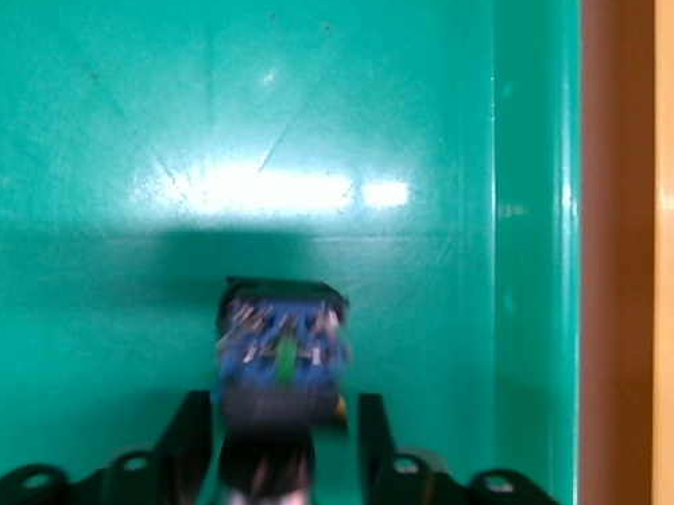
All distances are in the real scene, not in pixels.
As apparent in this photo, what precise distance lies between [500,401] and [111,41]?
0.196 m

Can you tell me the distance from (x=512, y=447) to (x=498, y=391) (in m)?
0.021

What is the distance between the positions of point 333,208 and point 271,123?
0.038 metres

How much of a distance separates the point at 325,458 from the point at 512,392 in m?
0.075

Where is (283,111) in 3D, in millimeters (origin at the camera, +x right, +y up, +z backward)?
(-19, 52, -188)

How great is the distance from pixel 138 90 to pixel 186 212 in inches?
1.82

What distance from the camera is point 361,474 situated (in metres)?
0.137

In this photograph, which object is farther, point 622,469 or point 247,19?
point 622,469

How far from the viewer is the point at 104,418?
184 millimetres

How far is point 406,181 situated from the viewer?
0.196 metres

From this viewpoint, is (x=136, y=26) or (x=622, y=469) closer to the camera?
(x=136, y=26)

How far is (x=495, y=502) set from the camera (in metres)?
0.104

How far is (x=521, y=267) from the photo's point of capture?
0.643ft

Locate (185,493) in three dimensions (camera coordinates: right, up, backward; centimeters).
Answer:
(-3.8, -6.0, -13.1)

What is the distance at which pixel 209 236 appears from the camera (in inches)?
7.34

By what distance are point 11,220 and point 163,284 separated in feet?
0.186

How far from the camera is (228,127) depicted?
0.186 metres

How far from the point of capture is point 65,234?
17.9 centimetres

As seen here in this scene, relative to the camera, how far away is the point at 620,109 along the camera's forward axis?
0.667 feet

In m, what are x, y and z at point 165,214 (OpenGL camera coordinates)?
(-0.061, 0.014, -0.184)
